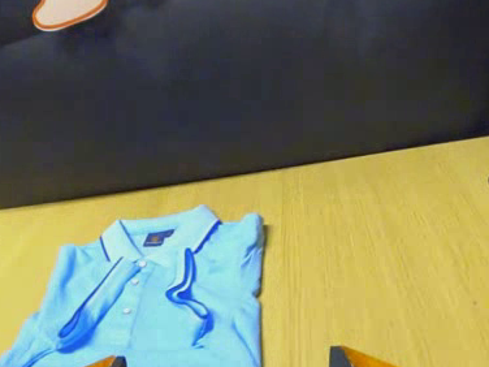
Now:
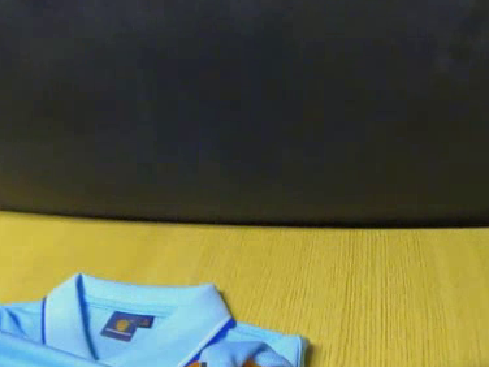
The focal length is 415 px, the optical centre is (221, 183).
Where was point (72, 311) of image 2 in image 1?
[122, 239]
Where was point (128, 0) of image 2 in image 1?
[130, 50]
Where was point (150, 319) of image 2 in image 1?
[170, 232]
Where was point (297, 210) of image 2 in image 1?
[246, 163]
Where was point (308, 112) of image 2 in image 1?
[242, 103]
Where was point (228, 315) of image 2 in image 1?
[216, 218]
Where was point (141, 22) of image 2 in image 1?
[139, 63]
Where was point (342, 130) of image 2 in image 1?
[263, 111]
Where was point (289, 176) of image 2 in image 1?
[237, 142]
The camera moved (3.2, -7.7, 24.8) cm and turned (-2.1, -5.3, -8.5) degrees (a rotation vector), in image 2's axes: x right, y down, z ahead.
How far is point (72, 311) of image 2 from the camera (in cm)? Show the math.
Same point in image 1: (122, 239)
Lens distortion: too large to triangulate
Depth by eye ≈ 33.1 cm
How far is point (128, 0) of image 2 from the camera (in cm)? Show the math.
Same point in image 1: (130, 50)
Lens distortion: too large to triangulate
Depth by eye ≈ 30.8 cm
